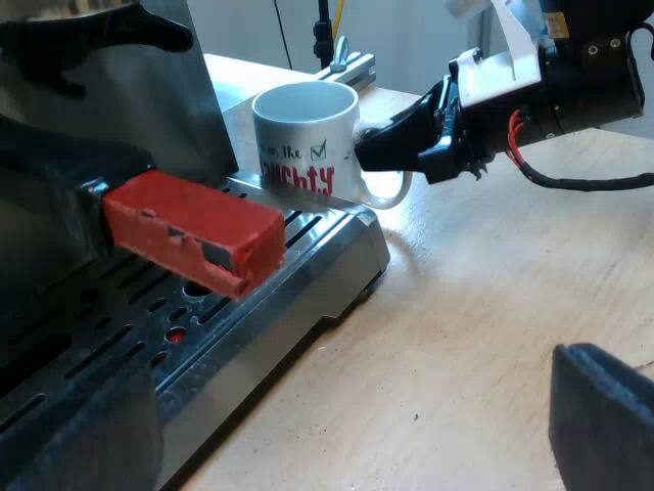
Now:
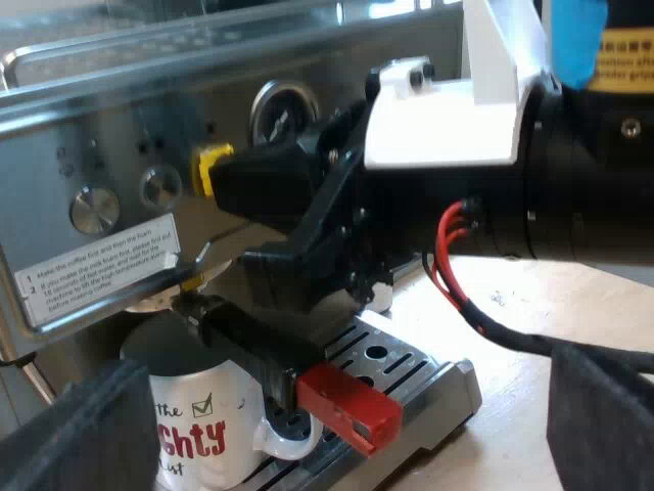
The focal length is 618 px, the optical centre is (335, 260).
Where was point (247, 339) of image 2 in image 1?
[19, 152]
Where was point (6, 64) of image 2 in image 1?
out of view
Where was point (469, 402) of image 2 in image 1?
[375, 258]
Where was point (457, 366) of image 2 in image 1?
[357, 217]
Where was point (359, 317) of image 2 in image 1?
[235, 179]
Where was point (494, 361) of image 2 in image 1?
[397, 215]
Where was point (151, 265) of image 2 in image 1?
out of view
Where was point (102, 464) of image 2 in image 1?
on the gripper
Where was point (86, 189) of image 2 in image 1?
out of view
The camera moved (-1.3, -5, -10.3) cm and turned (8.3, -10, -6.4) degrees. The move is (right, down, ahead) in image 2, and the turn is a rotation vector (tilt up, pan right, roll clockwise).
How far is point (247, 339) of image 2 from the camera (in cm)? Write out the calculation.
Match in image 1: (19, 152)
Lens distortion: small
With the camera's turn undone = (19, 152) rotated by (-8.3, 10, 6.4) degrees = (157, 221)
Disparity in y = 221 - 339 = -118 px
Pixels from centre = 221 - 260 = -39 px
Depth = (focal length * move down - pixels from centre * move ahead) / disparity = (618 * (-5) - (-39) * (-10.3)) / (-118) = (-3090 - 401.7) / (-118) = -3491.7 / (-118) = 29.6 cm
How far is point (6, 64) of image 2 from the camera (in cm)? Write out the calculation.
Match in image 1: out of view, so can't triangulate
Depth by eye ~ 22.1 cm
